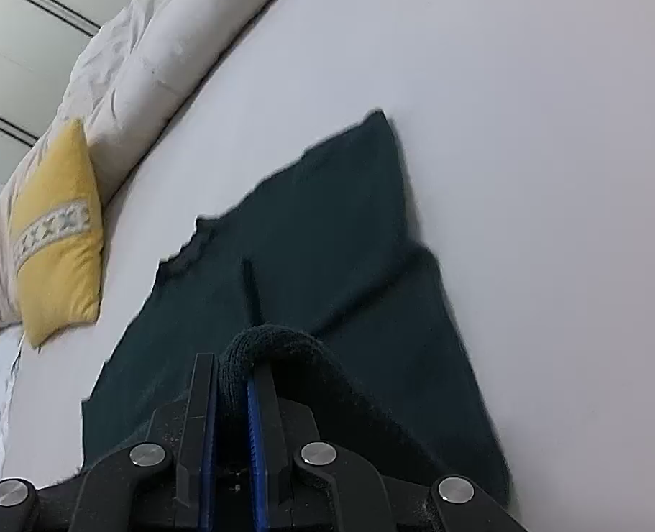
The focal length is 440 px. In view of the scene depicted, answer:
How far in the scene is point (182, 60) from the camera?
785mm

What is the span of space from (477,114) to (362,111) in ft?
0.442

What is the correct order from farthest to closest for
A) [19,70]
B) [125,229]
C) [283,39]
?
[19,70], [125,229], [283,39]

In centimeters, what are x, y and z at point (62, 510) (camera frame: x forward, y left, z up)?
(5.8, 4.3, -4.3)

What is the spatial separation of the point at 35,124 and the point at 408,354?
2.663m

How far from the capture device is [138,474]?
6.9 centimetres

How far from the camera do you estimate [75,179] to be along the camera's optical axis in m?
0.814

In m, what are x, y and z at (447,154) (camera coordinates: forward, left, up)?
(0.321, -0.092, 0.081)

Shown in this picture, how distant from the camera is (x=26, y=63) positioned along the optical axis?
1.861 metres

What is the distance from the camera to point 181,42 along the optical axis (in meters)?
0.764

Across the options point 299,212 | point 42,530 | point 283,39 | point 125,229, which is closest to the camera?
point 42,530

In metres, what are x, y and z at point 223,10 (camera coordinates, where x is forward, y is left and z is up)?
(0.732, 0.175, 0.483)

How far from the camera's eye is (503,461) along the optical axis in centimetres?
21.0

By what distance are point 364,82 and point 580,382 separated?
348 millimetres

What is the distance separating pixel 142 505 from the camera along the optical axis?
0.065 m

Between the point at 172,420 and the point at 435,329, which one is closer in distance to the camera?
the point at 172,420

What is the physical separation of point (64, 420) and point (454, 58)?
2.606 feet

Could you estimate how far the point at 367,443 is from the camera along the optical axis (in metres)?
0.119

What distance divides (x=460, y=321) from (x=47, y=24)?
2488 millimetres

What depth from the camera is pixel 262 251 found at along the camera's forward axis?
16.81 inches

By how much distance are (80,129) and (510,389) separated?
933 mm

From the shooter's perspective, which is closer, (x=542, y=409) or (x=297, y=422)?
(x=297, y=422)

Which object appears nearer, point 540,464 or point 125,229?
point 540,464
